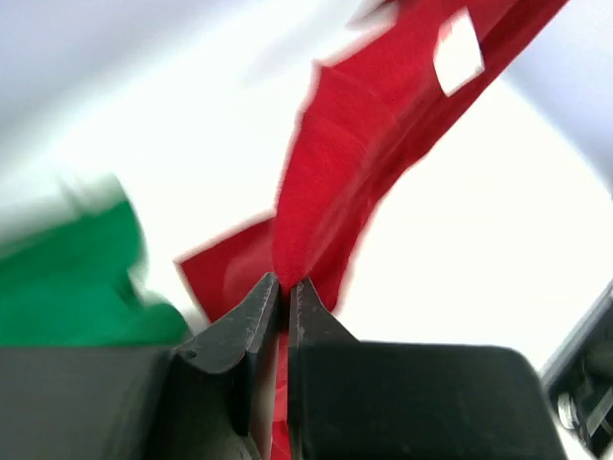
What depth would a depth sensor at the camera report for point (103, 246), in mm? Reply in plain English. Point (103, 246) sits about 484 millimeters away.
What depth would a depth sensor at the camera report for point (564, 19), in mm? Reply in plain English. Point (564, 19) sits about 550 millimeters away.
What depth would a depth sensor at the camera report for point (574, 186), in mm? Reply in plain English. Point (574, 186) sits about 623 millimeters away.
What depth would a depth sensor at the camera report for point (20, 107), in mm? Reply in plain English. Point (20, 107) sits about 504 millimeters away.
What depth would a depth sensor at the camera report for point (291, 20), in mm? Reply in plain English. Point (291, 20) sits about 630 millimeters away.
